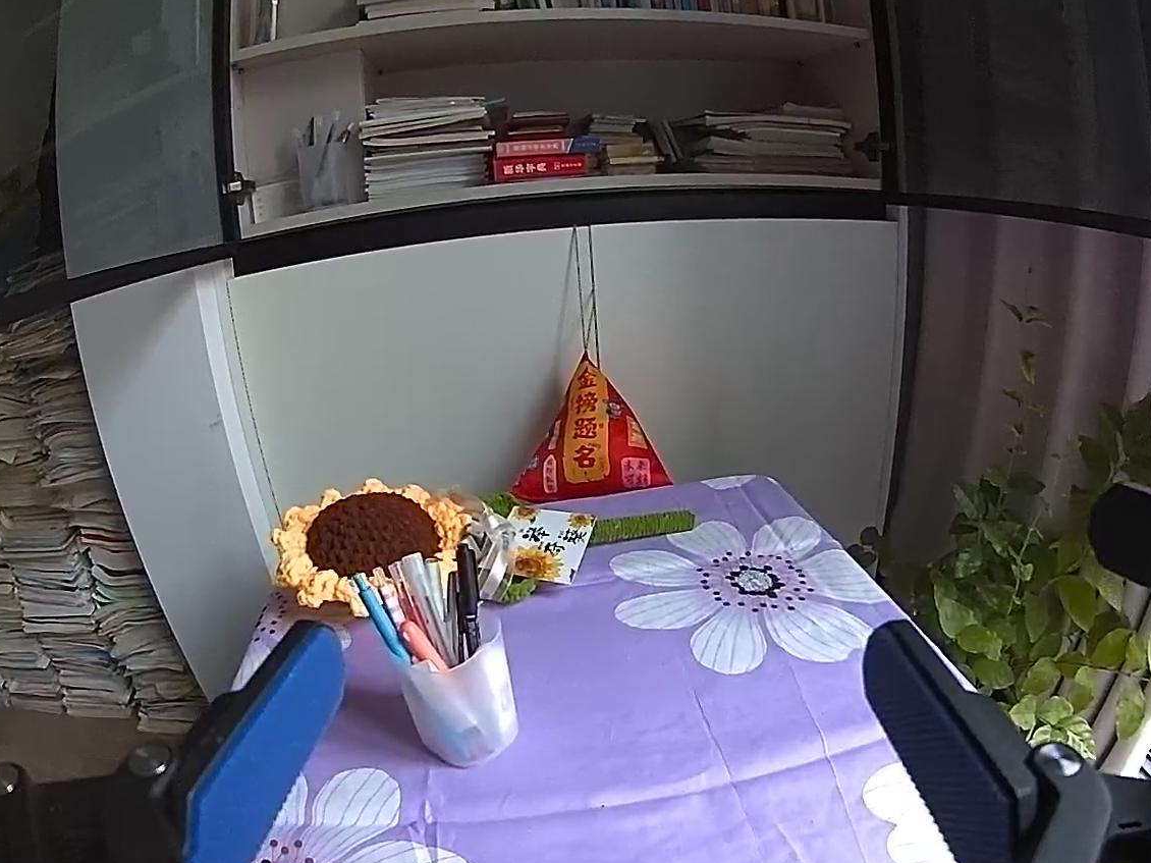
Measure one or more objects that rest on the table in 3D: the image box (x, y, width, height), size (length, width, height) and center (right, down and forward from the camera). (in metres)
- white plastic pen cup: [402, 610, 116, 157]; [0.083, 0.041, 0.087]; [-0.067, 0.175, 0.384] m

